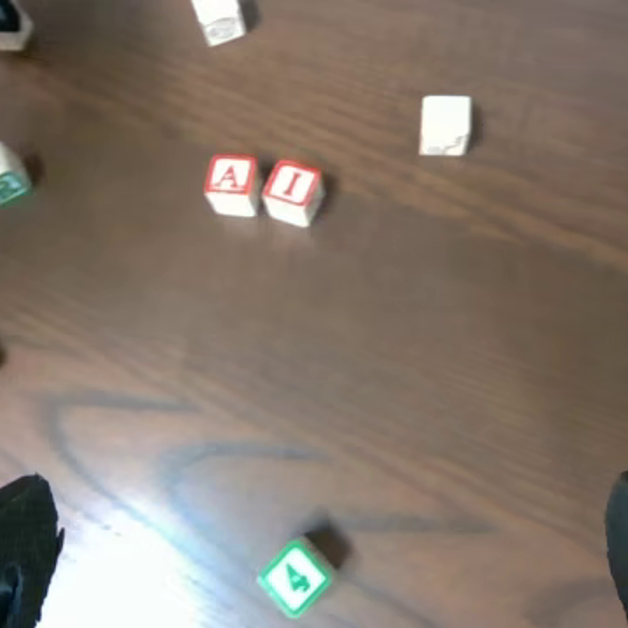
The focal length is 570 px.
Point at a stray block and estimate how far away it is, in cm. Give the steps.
Position in the image: (295, 185)
Edge pixels: (285, 220), (302, 165)
Size in the image = √((302 − 285)² + (220 − 165)²) = 58 px
True size ≈ 3.8 cm
Distance = focal length × true size / size in the image = 570 × 3.8 / 58 = 37.3 cm
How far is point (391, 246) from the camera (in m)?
0.39
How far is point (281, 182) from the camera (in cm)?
37.7
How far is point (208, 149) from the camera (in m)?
0.43
